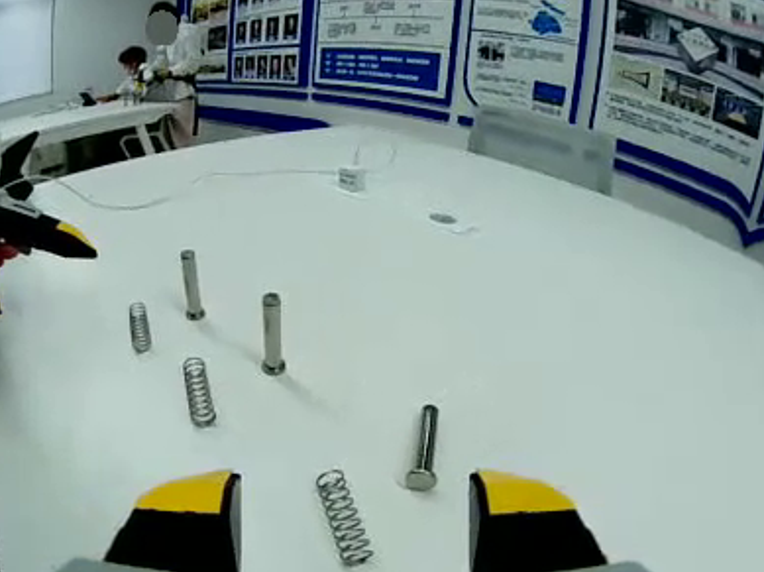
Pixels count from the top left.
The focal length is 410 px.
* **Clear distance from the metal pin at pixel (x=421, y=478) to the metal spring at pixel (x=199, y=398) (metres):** 0.118 meters
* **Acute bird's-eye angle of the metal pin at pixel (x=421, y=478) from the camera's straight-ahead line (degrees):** 1°
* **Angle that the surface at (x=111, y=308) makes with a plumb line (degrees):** 90°
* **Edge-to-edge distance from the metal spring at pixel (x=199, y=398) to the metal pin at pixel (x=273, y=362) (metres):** 0.040 meters
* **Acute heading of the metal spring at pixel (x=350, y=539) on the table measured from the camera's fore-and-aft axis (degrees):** 25°
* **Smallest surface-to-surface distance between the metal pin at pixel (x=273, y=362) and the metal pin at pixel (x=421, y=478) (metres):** 0.100 meters
